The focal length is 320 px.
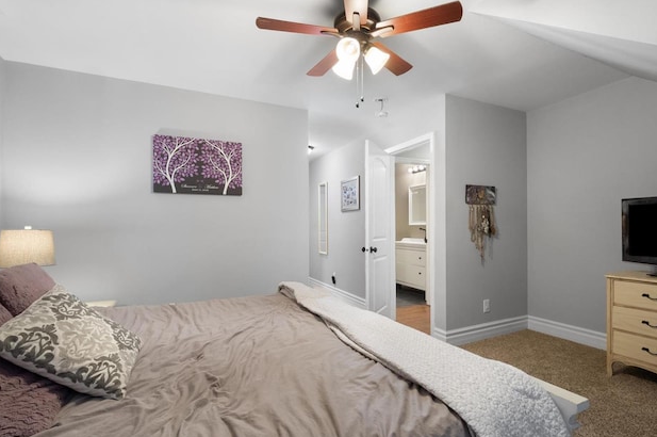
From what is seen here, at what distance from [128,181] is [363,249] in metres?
2.51

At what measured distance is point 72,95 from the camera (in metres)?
2.60

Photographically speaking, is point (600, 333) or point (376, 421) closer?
point (376, 421)

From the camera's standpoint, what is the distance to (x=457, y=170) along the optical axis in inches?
126

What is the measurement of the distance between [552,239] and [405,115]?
2067 mm

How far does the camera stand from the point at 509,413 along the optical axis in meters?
0.94

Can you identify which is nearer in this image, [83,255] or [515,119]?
[83,255]

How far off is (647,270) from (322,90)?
3.23m

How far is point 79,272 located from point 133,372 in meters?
1.94

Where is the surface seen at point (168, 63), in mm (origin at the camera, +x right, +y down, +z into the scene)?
(-1237, -1202, 2485)

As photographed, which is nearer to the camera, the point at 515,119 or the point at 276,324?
the point at 276,324

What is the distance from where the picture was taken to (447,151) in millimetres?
3151

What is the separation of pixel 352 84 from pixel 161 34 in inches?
59.8

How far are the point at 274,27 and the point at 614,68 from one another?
9.11 feet

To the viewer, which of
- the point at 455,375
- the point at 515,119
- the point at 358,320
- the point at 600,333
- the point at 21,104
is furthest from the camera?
the point at 515,119

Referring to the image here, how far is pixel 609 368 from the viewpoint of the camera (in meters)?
2.43

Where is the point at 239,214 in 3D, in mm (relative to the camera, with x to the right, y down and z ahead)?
(-885, -38, 3176)

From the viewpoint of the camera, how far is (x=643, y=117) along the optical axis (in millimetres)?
2708

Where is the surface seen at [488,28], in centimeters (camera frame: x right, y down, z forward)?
(102, -121, 202)

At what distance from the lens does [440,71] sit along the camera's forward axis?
2626 millimetres

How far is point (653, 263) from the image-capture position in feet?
7.80

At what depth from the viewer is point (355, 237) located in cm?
460

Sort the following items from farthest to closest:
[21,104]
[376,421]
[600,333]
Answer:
[600,333], [21,104], [376,421]
